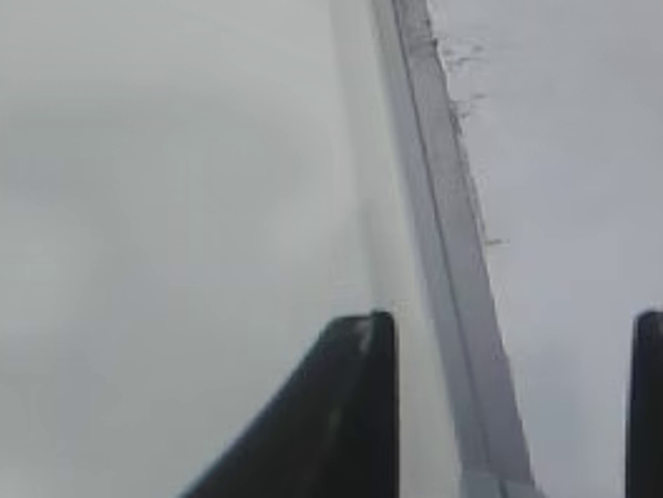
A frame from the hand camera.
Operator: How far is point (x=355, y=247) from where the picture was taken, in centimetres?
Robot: 36.8
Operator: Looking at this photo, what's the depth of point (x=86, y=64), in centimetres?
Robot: 41.8
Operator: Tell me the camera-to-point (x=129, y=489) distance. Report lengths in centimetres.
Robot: 34.1
